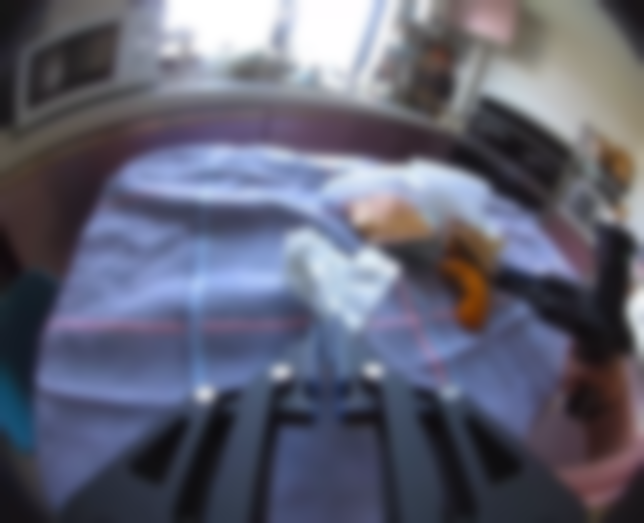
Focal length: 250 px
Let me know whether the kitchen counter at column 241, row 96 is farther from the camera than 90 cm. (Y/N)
N
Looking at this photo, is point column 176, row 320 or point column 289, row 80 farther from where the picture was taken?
I think point column 289, row 80.
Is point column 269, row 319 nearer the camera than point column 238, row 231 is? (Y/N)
Y
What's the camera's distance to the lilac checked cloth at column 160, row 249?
Estimated at 17 cm.
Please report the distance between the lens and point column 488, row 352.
Maybe 17 cm.
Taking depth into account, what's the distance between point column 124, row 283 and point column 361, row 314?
About 16 cm, straight-line.
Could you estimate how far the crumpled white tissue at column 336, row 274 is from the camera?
It's 13 cm away.
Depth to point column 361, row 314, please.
About 12 cm from the camera.
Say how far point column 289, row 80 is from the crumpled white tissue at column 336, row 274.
That's roughly 121 cm.
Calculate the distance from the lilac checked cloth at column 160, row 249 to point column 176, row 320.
Estimated: 7 cm.
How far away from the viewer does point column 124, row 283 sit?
That's 13 cm.
